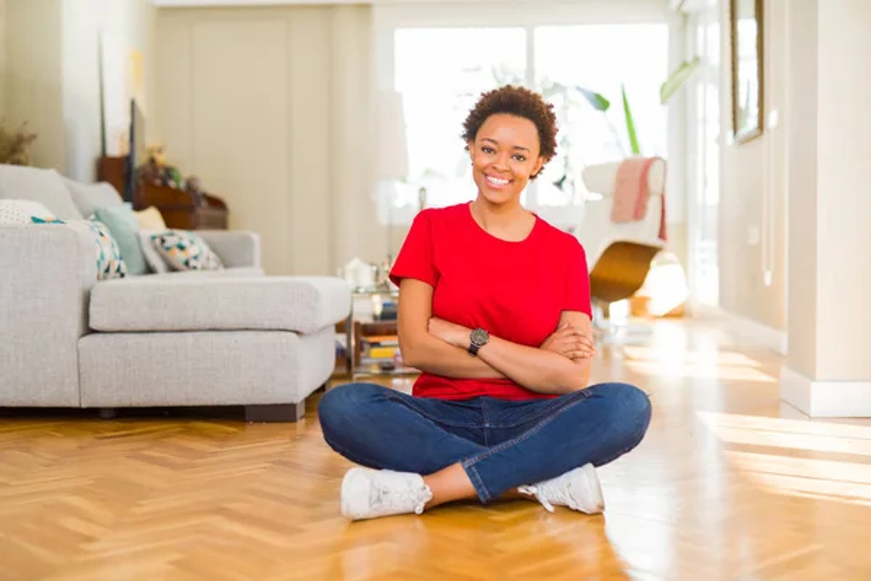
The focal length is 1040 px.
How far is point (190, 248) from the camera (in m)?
5.117
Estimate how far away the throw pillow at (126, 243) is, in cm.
484.4
